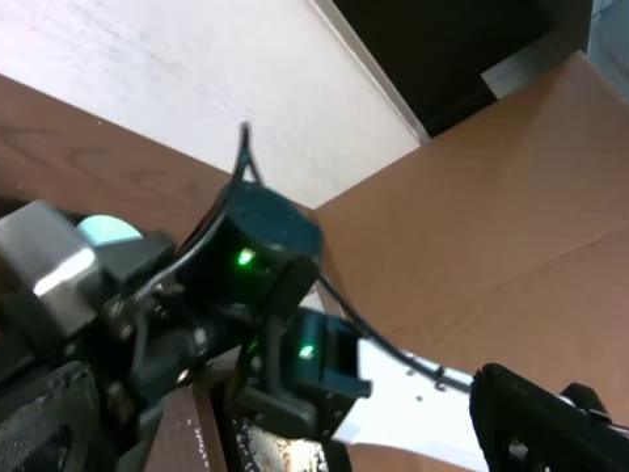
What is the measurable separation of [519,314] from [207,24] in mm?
872

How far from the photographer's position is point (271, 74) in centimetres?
72.6

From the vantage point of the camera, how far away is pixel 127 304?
0.551ft

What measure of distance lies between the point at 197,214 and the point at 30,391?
2.303 ft

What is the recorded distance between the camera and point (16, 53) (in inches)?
19.99

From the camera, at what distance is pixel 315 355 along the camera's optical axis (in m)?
0.28

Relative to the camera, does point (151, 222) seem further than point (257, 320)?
Yes

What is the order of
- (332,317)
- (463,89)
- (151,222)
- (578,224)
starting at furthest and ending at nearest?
(463,89)
(578,224)
(151,222)
(332,317)

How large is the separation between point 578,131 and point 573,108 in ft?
0.20

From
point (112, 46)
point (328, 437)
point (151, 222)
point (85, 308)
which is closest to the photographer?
point (85, 308)

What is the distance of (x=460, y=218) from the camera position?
1.09 metres

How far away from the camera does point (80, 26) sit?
1.691 ft

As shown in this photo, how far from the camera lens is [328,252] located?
1.22 metres

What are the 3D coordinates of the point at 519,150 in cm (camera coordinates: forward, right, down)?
(106.1, 48.9, -20.6)

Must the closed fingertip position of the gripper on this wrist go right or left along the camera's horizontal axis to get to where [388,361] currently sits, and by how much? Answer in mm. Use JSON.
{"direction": "right", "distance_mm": 60}

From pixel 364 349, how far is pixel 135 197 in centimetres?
47.7

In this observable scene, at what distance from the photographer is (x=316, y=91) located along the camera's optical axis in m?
0.81

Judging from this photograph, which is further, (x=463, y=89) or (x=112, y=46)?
(x=463, y=89)

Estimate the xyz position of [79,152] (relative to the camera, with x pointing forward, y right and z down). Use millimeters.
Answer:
(577, -334, -118)

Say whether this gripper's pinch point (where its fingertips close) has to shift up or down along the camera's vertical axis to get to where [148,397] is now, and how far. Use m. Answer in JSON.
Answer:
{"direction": "down", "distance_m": 0.040}

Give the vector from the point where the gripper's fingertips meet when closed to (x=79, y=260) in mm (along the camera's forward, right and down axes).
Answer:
(55, -78, -25)

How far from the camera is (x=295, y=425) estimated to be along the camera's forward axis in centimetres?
25.6

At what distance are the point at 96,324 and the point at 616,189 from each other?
108.5 centimetres

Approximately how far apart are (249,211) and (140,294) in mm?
74

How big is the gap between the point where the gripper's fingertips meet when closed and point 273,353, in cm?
16.1

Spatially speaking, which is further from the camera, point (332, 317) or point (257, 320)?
point (332, 317)

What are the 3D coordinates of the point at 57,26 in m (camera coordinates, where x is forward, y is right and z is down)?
(0.503, -0.322, -0.262)
